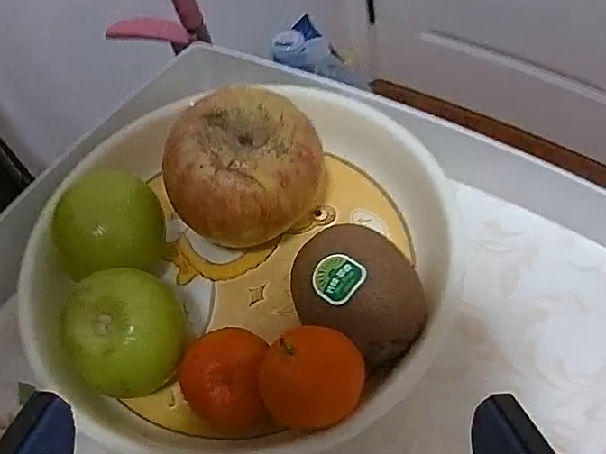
How wide is the small orange located at x=313, y=370, for grasping purposes in cm? Looks like 3.6 cm.
Which has the lower depth value, the small orange located at x=313, y=370 or the bowl? The small orange.
I'm wondering how far the bowl located at x=383, y=179 is from the small orange located at x=313, y=370. [cm] That's roughly 12.3 cm.
